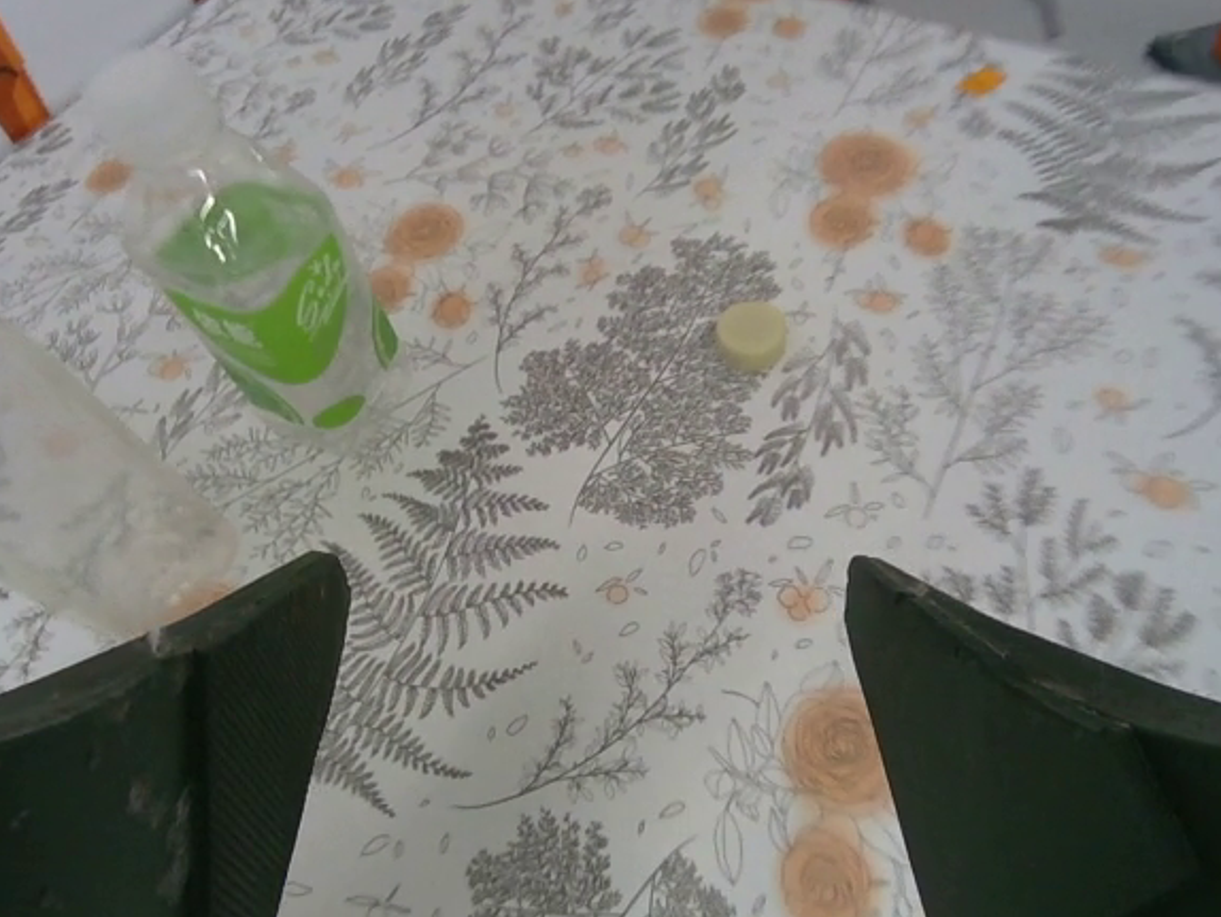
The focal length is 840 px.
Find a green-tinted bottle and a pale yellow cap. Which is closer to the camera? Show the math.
Green-tinted bottle: pixel (264, 273), depth ≈ 26.8 cm
Pale yellow cap: pixel (754, 335), depth ≈ 35.1 cm
Comparison: 26.8 < 35.1
Closer: green-tinted bottle
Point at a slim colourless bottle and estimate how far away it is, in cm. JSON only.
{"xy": [41, 475], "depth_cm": 24.6}
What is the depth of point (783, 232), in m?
0.391
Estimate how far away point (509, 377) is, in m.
0.366
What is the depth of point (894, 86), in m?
0.434
